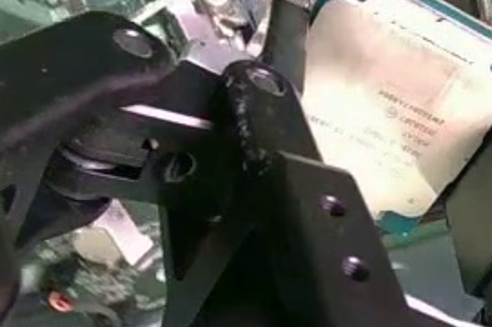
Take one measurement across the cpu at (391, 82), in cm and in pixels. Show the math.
Physical size ≈ 4.5 cm
Edge pixels: (310, 22), (479, 148)
Size in pixels = √((479 - 310)² + (148 - 22)²) = 211 px
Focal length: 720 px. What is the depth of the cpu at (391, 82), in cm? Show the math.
Distance = focal length · physical size / size in pixels = 720 · 4.5 / 211 = 15.4 cm
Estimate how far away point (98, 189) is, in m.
0.103
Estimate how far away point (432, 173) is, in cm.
15.8
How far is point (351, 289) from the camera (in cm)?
7.7
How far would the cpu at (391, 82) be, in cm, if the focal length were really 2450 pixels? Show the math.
Distance = focal length · physical size / size in pixels = 2450 · 4.5 / 211 = 52.3 cm
